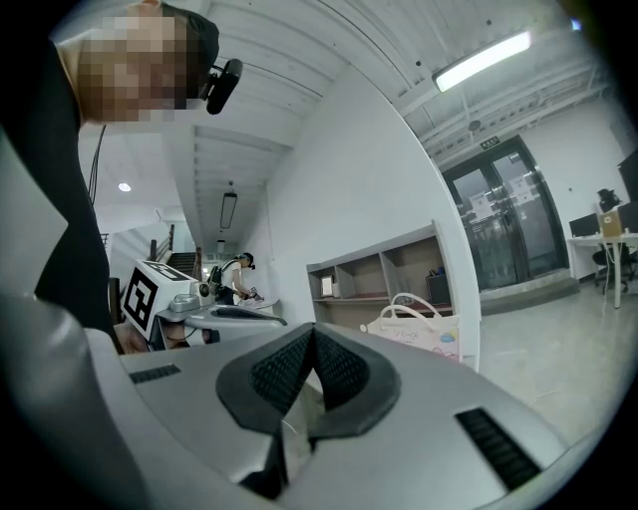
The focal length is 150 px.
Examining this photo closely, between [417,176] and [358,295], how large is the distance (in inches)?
28.15

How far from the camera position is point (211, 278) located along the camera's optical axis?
5.371 ft

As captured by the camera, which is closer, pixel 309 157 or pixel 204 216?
pixel 309 157

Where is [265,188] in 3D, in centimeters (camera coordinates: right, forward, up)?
(-86.4, 230.4, 107.2)

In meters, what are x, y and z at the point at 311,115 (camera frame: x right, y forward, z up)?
(-0.070, 1.269, 1.474)

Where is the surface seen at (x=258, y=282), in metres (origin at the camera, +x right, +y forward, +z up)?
(-1.072, 2.596, -0.518)

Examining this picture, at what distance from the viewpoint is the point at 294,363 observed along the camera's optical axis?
0.080 metres

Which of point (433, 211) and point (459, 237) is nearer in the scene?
point (459, 237)

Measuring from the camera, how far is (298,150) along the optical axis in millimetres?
1458

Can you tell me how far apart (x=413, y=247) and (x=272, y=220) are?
1.768 metres

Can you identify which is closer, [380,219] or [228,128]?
[380,219]

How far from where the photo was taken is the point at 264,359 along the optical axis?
0.194 ft

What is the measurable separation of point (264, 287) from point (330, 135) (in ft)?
7.186

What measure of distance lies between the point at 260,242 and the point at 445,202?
2.420 metres

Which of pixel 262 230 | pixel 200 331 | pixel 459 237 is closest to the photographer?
pixel 200 331

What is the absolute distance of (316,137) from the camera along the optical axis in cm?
121.3

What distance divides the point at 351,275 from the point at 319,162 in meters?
0.974

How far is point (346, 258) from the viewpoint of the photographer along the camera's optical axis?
86.7 cm

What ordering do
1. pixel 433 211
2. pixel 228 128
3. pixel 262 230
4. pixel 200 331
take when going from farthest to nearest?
pixel 262 230
pixel 228 128
pixel 433 211
pixel 200 331

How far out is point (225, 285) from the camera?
1.739 meters

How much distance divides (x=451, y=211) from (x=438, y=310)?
0.409m

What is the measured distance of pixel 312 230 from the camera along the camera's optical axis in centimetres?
128.1

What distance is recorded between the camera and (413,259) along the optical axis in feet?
2.117
